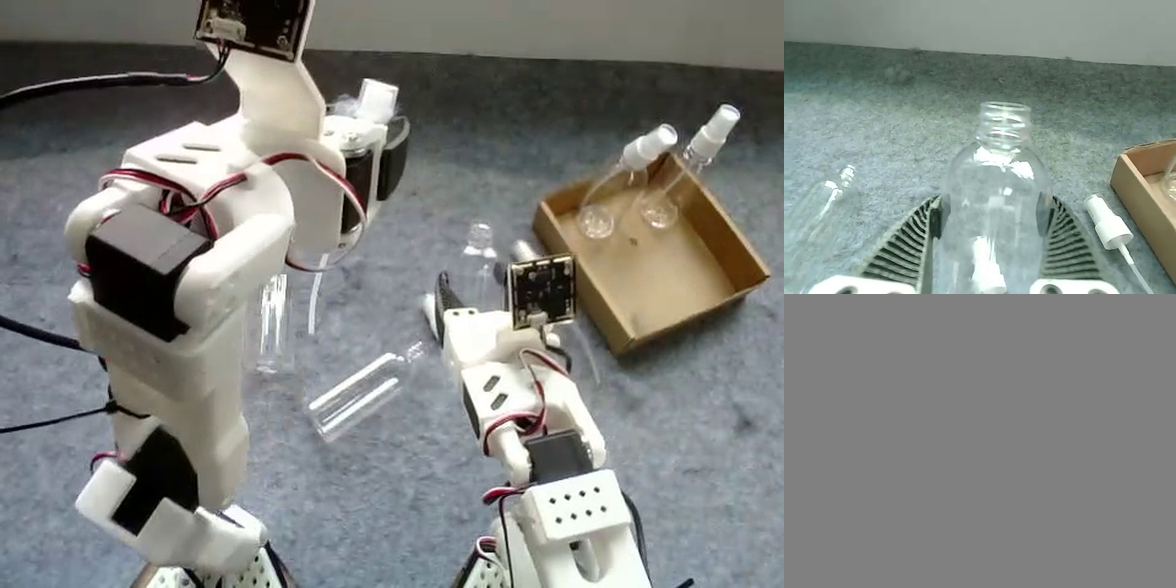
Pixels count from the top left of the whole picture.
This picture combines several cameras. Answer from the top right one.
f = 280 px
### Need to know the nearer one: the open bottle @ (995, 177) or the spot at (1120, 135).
The open bottle @ (995, 177).

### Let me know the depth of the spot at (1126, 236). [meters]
0.207 meters.

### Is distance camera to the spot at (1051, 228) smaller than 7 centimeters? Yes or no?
No.

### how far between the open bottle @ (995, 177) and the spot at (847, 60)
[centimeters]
42.8 centimeters.

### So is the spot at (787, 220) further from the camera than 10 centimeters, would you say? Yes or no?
Yes.

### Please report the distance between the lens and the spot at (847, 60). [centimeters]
45.0 centimeters.

